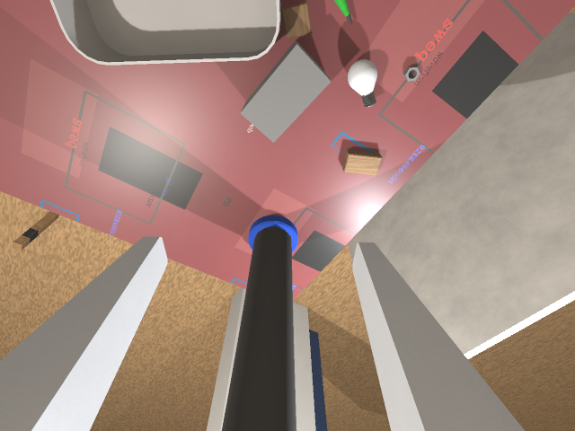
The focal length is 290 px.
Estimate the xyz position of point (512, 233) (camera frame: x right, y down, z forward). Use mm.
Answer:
(432, 34, 559)

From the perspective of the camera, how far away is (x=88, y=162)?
0.457m

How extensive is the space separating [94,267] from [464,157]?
1.860 metres

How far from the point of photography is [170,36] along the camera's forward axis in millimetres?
358

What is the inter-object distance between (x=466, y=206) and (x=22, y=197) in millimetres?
888

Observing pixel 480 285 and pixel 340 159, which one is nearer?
pixel 340 159

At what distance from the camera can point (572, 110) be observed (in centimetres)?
56.2

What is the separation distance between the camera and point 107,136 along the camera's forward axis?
1.423 feet

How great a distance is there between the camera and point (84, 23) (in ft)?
1.093

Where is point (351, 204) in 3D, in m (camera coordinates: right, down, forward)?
(0.111, -0.019, 0.501)

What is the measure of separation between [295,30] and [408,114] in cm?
19.5

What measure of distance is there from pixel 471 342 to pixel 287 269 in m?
0.385

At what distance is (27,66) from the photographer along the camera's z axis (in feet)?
1.249

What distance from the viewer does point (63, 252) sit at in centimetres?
160.1

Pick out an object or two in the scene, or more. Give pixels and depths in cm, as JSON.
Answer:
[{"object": "block", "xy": [285, 92], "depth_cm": 34.1}, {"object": "cube", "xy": [296, 21], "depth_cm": 32.7}, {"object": "bulb", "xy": [364, 80], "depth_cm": 35.6}, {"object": "nut", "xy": [414, 75], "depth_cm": 38.2}]

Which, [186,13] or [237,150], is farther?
[237,150]

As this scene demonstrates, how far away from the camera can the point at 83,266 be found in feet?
5.444

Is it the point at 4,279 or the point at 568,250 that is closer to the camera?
the point at 568,250
